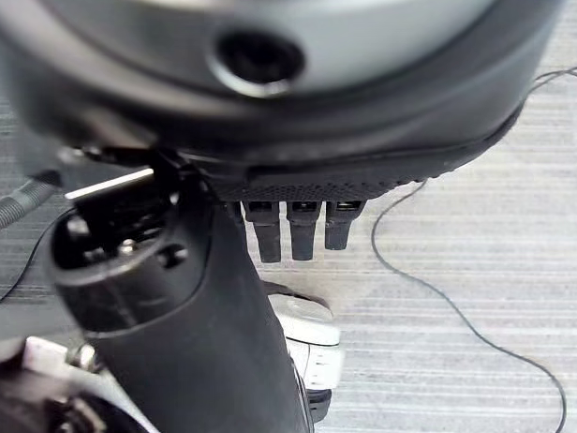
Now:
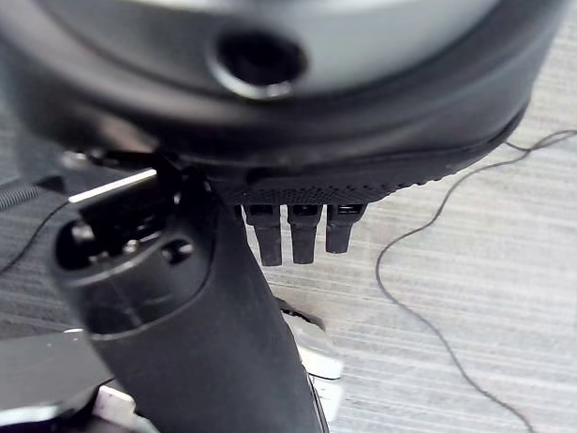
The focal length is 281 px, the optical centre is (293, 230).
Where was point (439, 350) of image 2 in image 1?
[447, 312]
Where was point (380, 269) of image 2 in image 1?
[376, 240]
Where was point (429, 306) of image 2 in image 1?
[431, 271]
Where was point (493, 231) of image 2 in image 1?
[485, 186]
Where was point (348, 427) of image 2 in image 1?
[367, 401]
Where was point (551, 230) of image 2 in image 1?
[545, 175]
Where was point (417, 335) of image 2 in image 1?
[423, 301]
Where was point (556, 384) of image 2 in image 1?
[572, 331]
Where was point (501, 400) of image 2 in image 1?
[518, 354]
